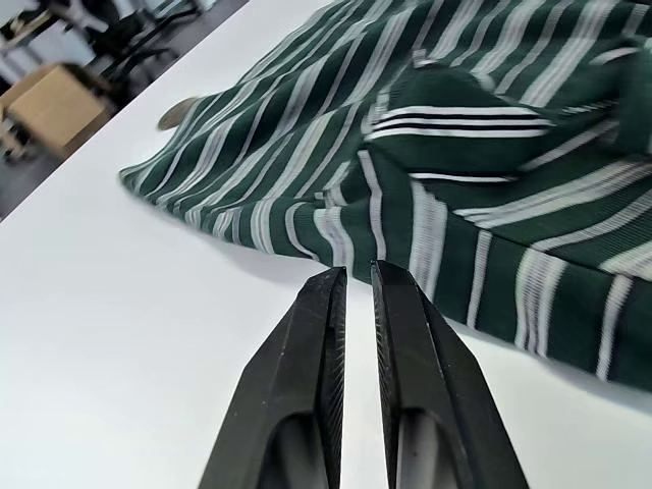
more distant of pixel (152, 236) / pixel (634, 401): pixel (152, 236)
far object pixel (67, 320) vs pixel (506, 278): pixel (67, 320)
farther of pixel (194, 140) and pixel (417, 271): pixel (194, 140)
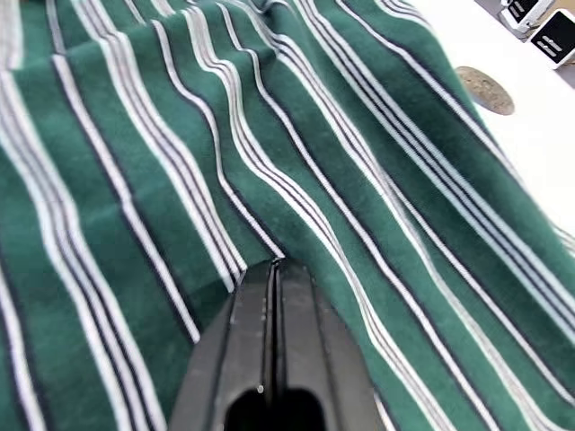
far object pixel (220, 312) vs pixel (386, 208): pixel (386, 208)
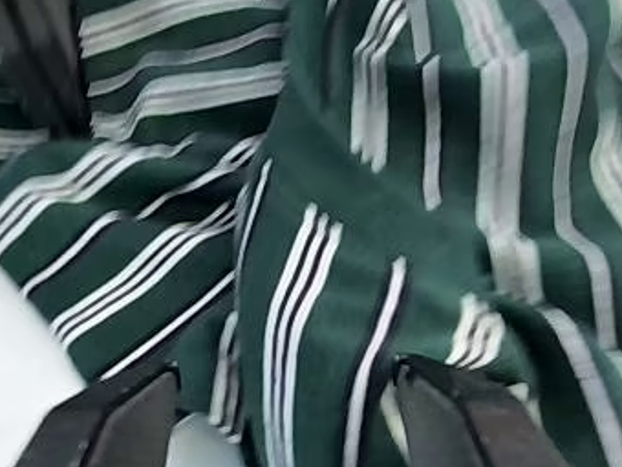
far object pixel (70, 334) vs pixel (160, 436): pixel (70, 334)
